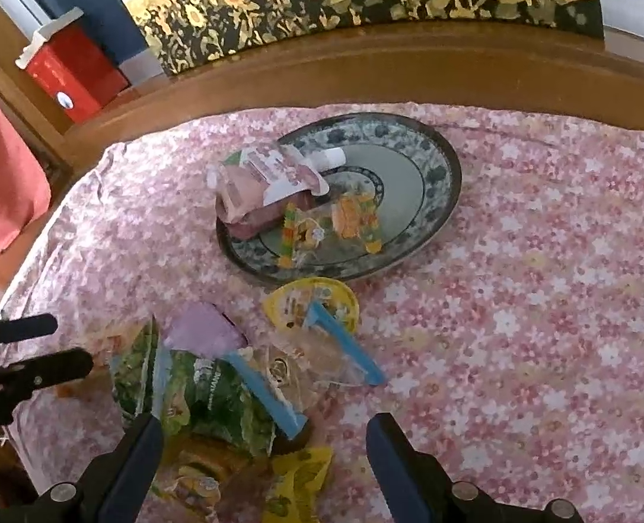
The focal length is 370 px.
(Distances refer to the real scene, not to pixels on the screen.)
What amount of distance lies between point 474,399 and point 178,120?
449 millimetres

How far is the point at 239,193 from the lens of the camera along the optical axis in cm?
23.9

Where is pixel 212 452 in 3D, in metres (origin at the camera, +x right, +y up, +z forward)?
(-0.051, -0.091, 0.151)

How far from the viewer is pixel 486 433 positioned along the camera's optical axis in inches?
5.27

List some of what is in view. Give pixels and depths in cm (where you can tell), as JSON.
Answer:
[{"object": "yellow-lidded cup", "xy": [313, 302], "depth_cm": 18.5}, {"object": "green bag", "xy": [206, 393], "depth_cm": 15.3}, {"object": "clear wrapper", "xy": [313, 357]}, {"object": "small yellow packet", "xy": [296, 494], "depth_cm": 12.8}, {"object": "patterned plate", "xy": [437, 162], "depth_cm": 24.2}, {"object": "red box", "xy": [69, 73], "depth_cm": 48.3}]

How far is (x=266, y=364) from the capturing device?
0.165 m

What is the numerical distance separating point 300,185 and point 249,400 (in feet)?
0.472

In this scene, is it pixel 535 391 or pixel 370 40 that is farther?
pixel 370 40

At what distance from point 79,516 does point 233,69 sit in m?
0.384

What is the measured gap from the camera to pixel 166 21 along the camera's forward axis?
0.347 metres

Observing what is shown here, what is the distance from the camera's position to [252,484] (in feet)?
0.485

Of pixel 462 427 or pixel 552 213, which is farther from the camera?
pixel 552 213

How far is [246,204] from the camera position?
235mm

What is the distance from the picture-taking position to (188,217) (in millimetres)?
312

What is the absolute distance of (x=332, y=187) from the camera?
0.268 m

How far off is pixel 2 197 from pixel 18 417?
0.654 meters

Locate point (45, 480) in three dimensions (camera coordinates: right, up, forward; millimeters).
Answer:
(-187, -144, 162)

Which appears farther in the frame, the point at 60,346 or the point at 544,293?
the point at 60,346
